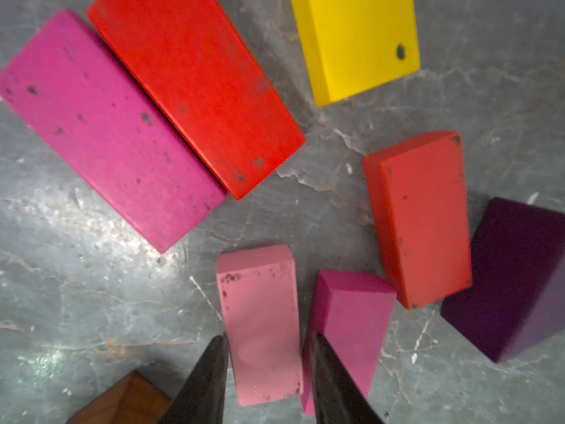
How far must I translate sideways so my jaws align with the lilac-pink brick at <354, 299> in centimeters? Round it. Leave out the unit. Count right as positive.
=> 3
By how much, and which way, is the dark purple brick at <531, 293> off to the side of the gripper in centimeters? Round it. Leave out the unit. Count right as positive.
=> 10
Please find the distance between the pink brick at <65, 84> and the gripper's fingertips. (Unit: centimeters) Round it. Leave out the unit.
=> 10
How far from the camera would you say the dark purple brick at <531, 293> is in centimeters? Round it. Leave out the unit.
=> 9
The lilac-pink brick at <354, 299> — depth in centimeters? Round it. Leave out the unit.
=> 9
